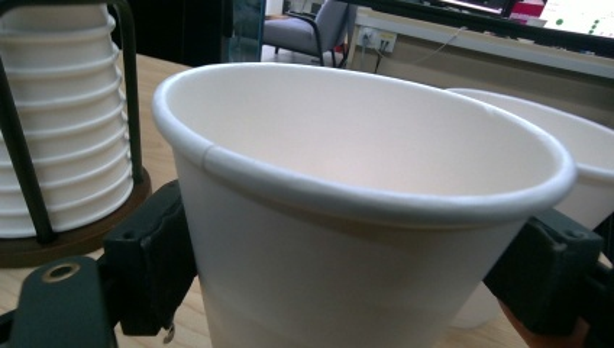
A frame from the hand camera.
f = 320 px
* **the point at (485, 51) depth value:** 131.5 cm
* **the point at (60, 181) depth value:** 15.4 cm
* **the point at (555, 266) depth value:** 6.1 cm
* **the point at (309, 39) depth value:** 315.2 cm
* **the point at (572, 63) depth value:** 124.7 cm
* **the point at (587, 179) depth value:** 10.4 cm
